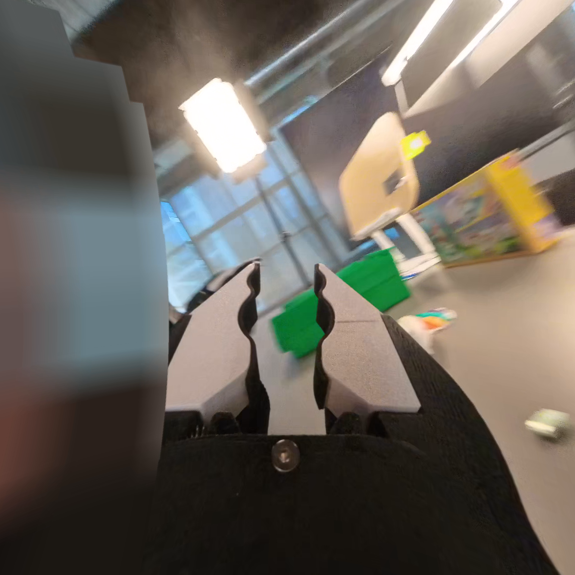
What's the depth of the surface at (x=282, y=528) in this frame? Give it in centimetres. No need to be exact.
4 cm
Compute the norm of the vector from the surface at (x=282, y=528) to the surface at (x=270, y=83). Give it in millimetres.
3174 mm
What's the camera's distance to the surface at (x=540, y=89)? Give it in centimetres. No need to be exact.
116 cm
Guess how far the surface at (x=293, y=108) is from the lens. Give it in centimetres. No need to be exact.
276 cm
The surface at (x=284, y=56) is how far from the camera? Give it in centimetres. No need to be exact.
227 cm
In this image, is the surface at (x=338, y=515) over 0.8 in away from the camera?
yes
